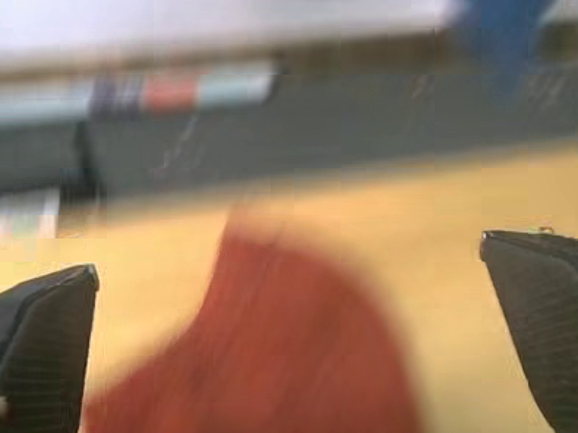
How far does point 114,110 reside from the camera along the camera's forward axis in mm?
1075

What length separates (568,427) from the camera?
0.079m

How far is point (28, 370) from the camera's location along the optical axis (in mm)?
71

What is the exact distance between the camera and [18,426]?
0.067 m

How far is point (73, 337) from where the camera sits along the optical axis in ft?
0.296

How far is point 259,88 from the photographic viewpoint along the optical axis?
43.79 inches

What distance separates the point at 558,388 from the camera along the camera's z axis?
0.081 meters
